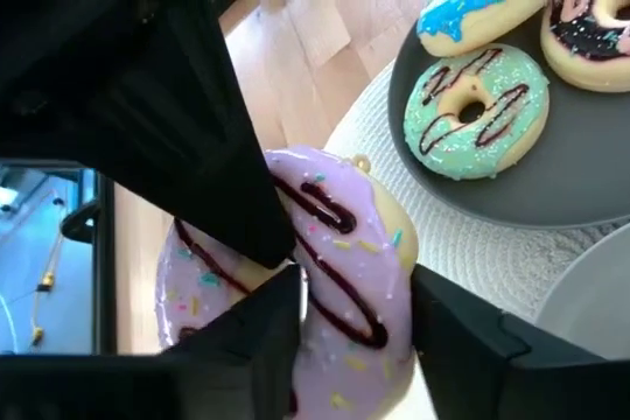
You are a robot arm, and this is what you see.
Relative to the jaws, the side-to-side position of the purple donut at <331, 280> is 0.008 m left.
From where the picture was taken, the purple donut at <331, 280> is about 0.097 m away.
